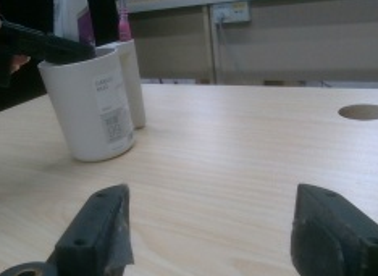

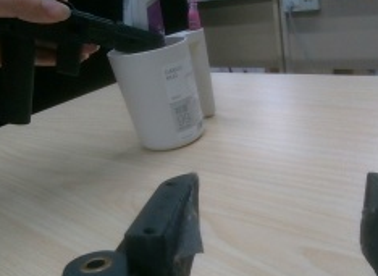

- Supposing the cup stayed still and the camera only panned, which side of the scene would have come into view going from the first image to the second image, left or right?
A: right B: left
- B
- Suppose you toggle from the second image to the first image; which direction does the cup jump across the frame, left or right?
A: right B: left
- B
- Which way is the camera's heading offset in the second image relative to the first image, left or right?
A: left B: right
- A
